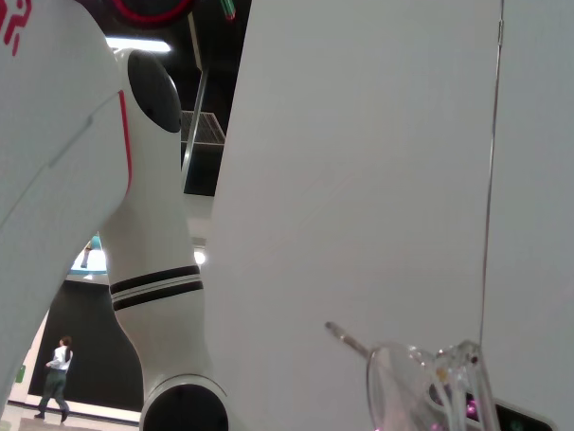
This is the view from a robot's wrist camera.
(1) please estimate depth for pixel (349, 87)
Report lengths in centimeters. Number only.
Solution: 81.2
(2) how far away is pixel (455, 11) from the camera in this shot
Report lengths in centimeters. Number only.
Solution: 82.2
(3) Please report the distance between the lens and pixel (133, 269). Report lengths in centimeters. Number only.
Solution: 41.3
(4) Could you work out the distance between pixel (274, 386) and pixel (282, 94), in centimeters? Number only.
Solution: 40.1
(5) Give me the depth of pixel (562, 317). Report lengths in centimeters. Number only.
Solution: 69.9
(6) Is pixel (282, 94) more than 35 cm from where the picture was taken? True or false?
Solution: true
